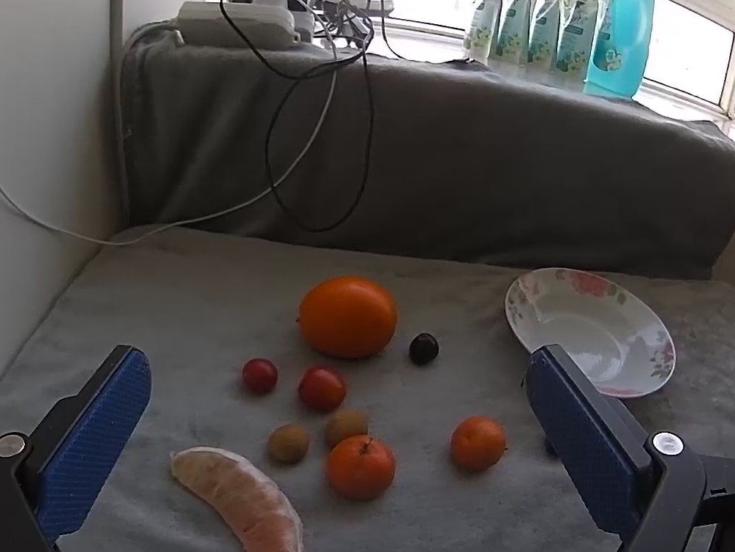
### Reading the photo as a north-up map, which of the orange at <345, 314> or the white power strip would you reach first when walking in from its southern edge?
the orange

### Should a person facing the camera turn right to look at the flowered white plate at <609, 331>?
no

